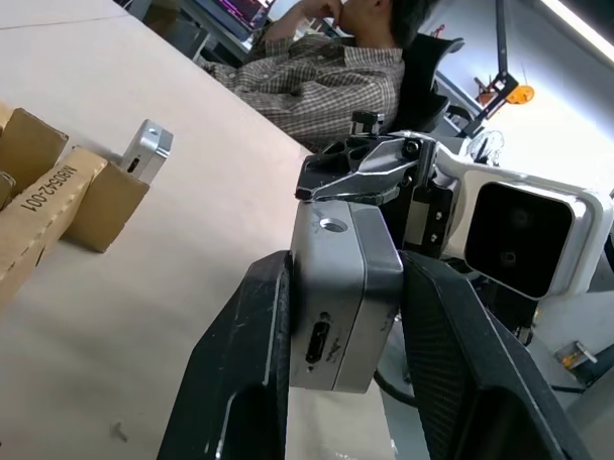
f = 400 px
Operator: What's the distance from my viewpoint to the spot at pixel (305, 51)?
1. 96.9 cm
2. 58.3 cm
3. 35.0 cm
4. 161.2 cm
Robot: 1
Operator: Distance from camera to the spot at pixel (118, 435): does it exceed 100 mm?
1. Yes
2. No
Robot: 1
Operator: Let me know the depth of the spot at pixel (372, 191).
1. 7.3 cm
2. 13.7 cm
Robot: 2
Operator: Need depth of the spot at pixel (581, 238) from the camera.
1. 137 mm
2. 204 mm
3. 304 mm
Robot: 1
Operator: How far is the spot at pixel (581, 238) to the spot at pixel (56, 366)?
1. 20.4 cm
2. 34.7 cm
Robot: 1
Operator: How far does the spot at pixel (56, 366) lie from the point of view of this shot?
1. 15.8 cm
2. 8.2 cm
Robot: 1
